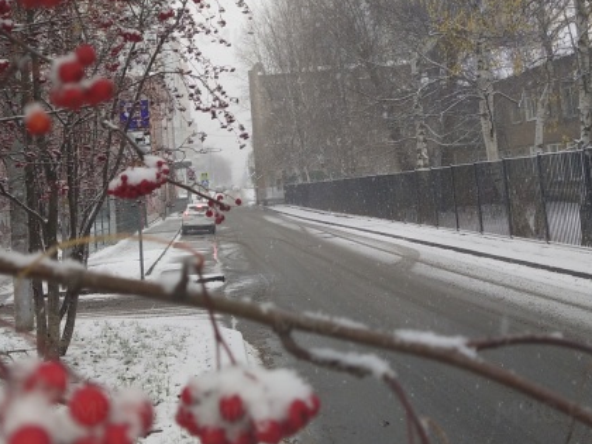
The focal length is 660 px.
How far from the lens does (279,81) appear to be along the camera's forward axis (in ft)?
137

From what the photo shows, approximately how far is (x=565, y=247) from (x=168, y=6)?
1267cm

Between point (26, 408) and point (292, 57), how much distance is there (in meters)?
40.2

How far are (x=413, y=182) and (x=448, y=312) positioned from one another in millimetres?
16113

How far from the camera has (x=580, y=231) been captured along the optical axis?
1567cm

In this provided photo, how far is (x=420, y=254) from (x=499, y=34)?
5242mm

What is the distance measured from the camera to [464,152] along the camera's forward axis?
39871 mm

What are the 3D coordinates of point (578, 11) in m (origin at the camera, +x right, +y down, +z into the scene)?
(5.43, -4.09, 13.93)

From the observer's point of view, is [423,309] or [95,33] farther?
[423,309]

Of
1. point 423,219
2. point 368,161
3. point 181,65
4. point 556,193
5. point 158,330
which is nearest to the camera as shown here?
point 181,65

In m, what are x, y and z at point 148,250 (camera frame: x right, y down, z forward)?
(-4.53, 0.87, 19.83)

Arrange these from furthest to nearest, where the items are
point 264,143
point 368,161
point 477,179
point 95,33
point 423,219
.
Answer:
point 264,143
point 368,161
point 423,219
point 477,179
point 95,33

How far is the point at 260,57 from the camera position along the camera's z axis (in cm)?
4254

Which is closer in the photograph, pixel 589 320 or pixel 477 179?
pixel 589 320

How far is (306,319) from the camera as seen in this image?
2.82 ft

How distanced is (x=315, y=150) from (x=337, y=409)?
132 feet

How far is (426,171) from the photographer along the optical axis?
23.8 m

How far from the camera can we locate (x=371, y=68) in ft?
86.0

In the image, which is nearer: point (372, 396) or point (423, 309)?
point (372, 396)

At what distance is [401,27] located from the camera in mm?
22078

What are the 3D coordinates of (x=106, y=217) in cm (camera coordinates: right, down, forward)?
(-684, -16, 2310)

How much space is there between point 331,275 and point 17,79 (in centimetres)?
952

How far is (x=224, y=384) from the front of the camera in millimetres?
865
